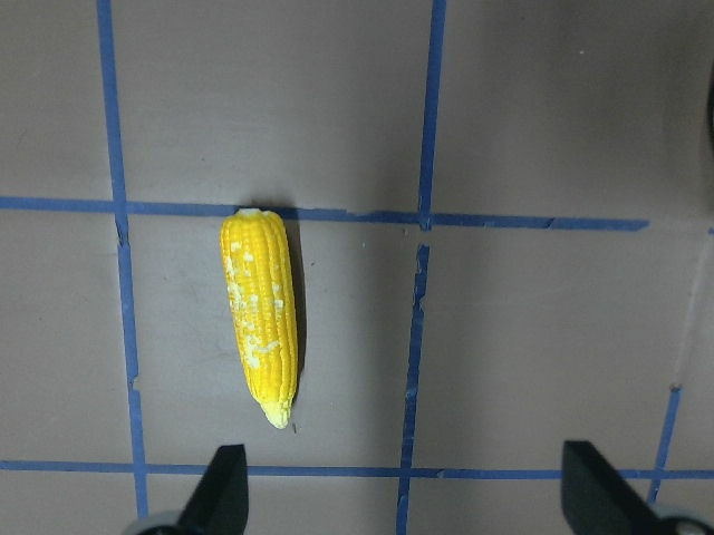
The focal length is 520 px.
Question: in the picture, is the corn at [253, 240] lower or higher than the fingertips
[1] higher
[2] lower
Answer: 1

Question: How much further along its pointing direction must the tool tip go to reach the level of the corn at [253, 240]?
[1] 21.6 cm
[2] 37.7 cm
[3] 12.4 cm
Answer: 1

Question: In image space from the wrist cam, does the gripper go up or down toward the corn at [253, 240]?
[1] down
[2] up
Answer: 2

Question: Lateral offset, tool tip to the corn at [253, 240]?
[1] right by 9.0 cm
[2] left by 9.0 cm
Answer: 2

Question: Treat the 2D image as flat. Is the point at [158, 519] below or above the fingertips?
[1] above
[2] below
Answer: 2

